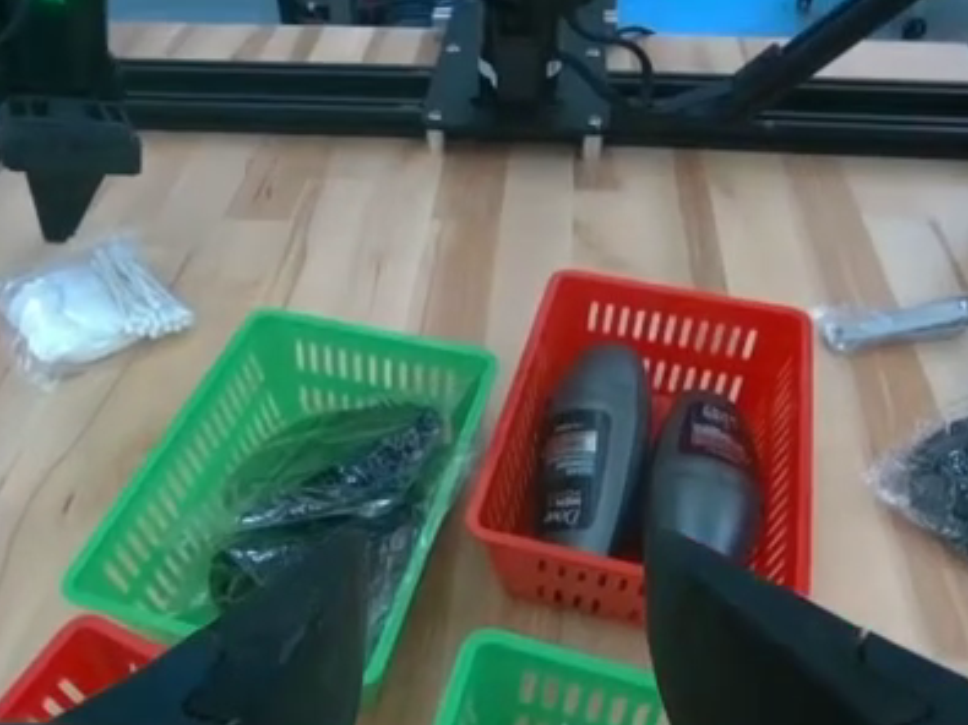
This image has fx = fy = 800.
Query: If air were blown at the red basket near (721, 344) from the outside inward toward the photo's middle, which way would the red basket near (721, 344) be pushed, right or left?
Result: Left.
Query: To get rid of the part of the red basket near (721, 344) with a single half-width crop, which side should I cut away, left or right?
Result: Right.
